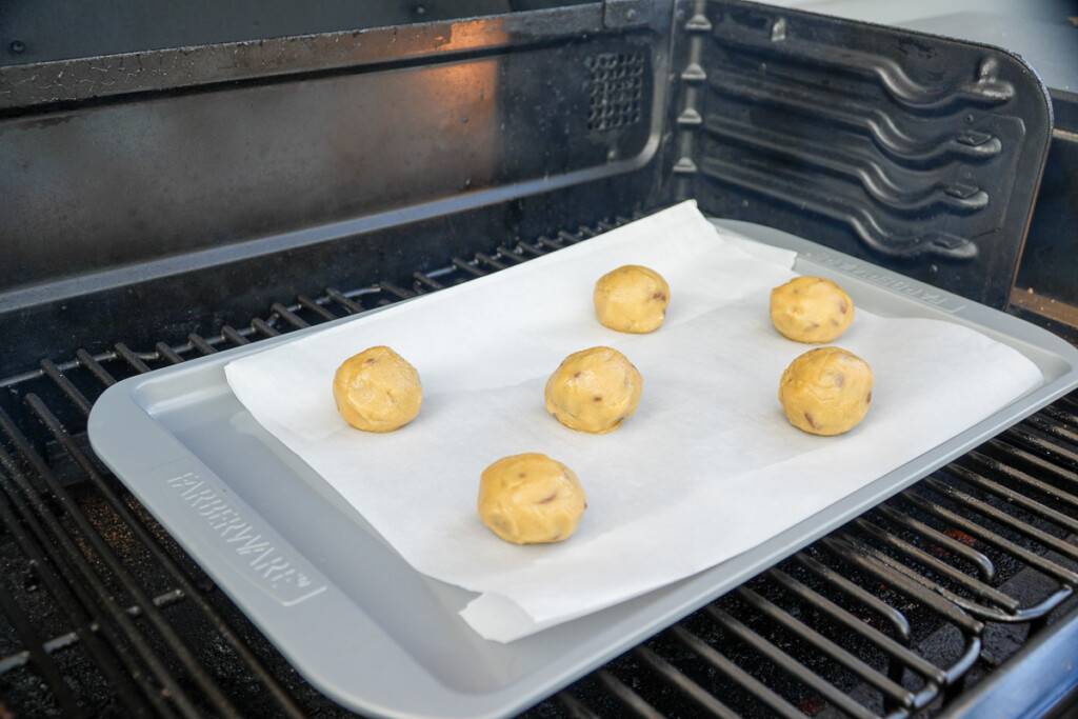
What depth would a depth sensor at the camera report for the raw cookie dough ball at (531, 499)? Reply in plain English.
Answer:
Approximately 61.5 centimetres.
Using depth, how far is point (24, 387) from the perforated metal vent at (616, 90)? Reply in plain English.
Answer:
Best guess: 40.4 centimetres.
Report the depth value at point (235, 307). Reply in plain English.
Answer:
Somewhere near 80.8 centimetres.
